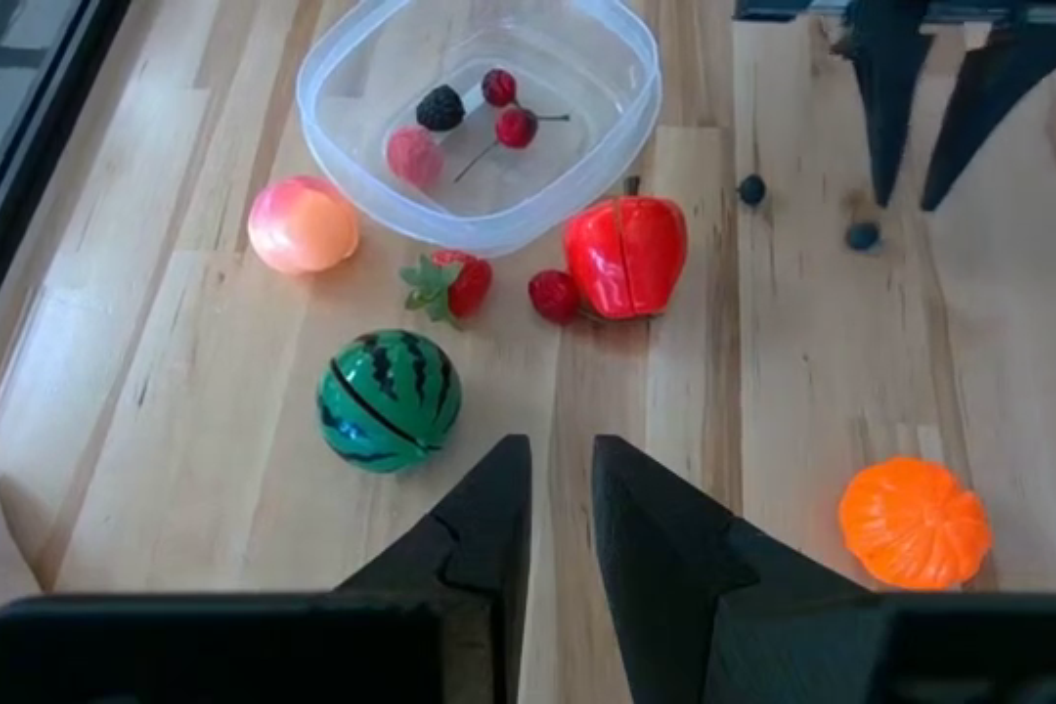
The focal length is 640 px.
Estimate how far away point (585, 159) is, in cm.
34.3
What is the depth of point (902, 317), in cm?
30.5
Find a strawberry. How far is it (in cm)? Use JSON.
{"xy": [452, 288], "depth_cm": 30.5}
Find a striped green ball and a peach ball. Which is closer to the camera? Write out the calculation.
Striped green ball: pixel (390, 399), depth ≈ 25.1 cm
Peach ball: pixel (302, 223), depth ≈ 30.9 cm
Compare the depths: 25.1 < 30.9
Closer: striped green ball
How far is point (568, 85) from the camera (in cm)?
37.5
